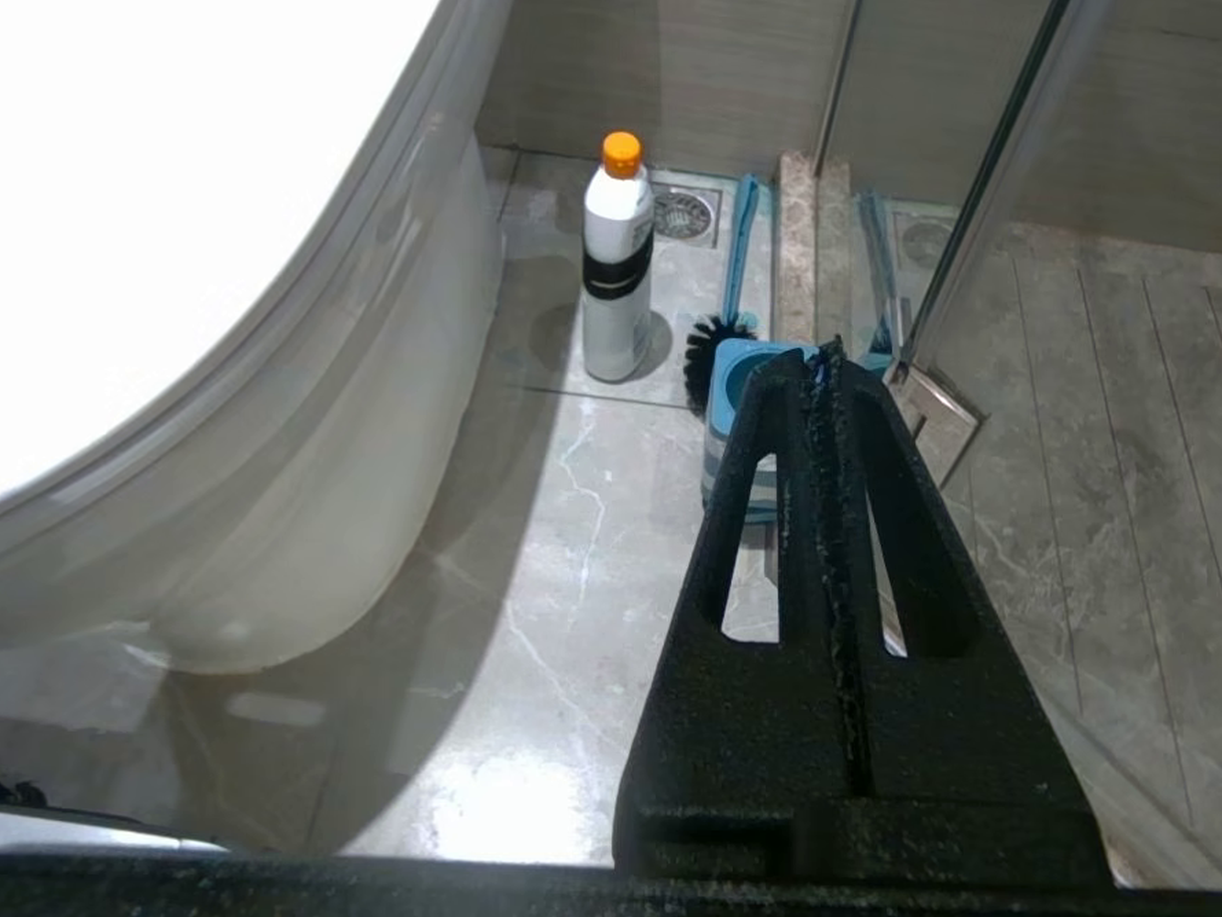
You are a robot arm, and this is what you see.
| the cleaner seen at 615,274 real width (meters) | 0.06 |
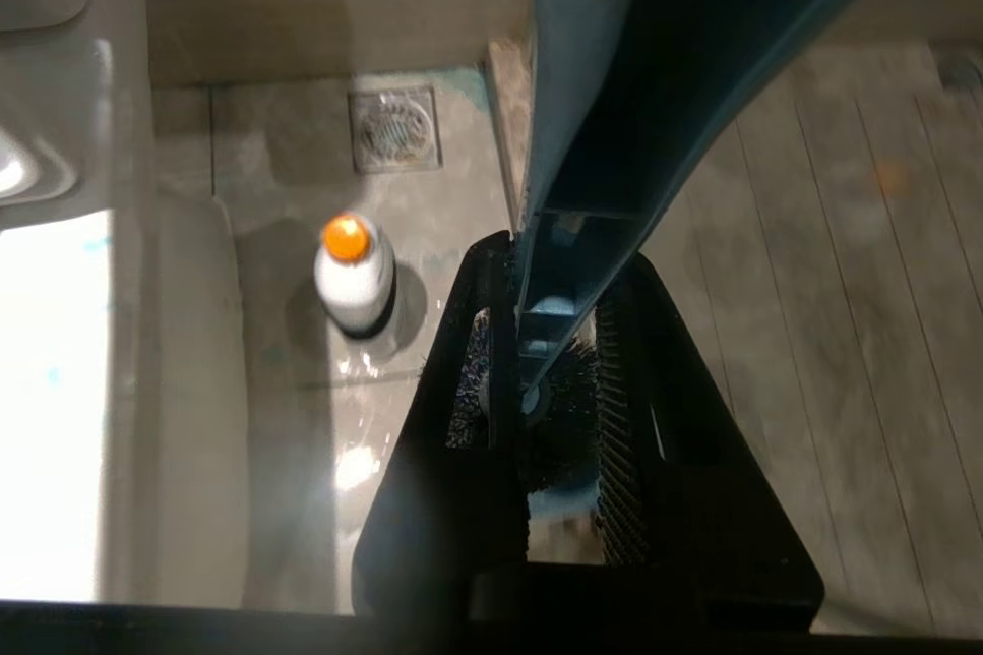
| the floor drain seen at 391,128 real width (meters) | 0.10 |
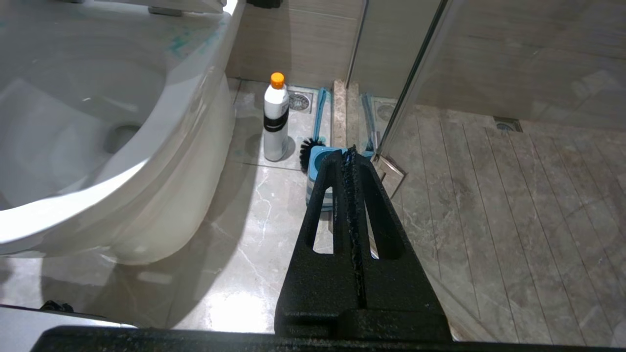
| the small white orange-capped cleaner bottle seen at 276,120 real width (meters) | 0.06 |
